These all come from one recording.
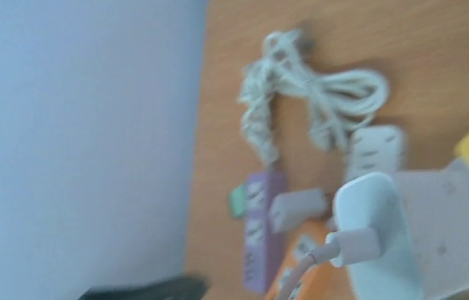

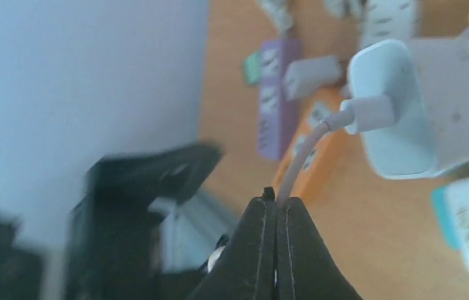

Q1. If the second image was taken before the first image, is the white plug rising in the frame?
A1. no

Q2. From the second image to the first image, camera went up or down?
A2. up

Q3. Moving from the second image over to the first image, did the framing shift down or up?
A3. up

